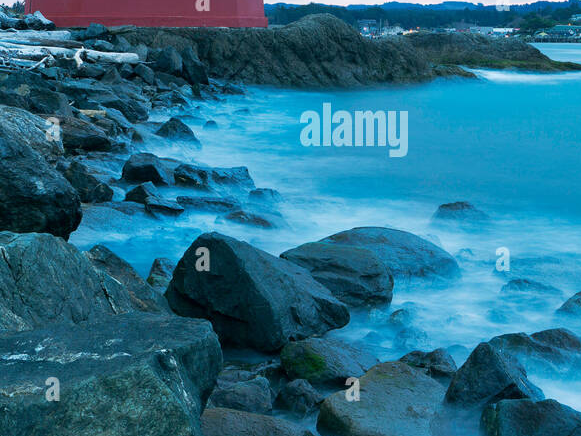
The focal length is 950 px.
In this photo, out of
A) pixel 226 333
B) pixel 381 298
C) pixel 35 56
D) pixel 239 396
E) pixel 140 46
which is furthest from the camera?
pixel 140 46

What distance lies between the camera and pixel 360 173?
15.3 m

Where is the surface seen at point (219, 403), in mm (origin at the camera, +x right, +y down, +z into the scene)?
(-353, 932, 4876)

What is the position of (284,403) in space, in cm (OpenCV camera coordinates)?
(-3, 100, 520)

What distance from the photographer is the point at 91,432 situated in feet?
10.0

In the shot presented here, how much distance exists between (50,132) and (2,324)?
17.2 feet

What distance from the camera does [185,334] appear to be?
3627 mm

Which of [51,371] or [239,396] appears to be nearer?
[51,371]

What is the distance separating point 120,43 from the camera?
78.5 ft

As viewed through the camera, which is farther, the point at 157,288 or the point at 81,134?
the point at 81,134

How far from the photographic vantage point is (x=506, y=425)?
4698 millimetres

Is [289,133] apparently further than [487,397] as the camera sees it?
Yes

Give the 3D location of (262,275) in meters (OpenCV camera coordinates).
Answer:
(-0.17, 0.36, 6.01)

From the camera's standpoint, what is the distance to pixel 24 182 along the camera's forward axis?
7.01 m

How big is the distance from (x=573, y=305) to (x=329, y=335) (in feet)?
7.03

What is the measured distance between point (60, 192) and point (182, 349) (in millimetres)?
4014

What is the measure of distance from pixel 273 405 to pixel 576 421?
5.21 ft

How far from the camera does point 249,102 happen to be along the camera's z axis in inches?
994

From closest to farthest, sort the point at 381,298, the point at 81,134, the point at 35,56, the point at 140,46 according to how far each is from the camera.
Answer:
the point at 381,298
the point at 81,134
the point at 35,56
the point at 140,46

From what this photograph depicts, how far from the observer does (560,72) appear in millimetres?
44388

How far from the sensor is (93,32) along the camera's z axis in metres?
24.4

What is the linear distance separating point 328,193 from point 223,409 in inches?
353

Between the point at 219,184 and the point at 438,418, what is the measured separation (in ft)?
24.4
